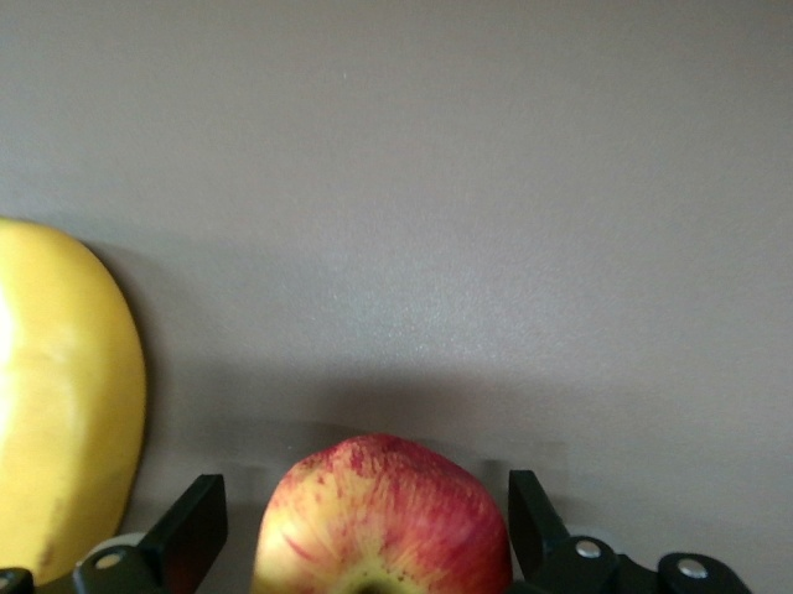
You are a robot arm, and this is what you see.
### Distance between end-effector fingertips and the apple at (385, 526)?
Something like 2.1 inches.

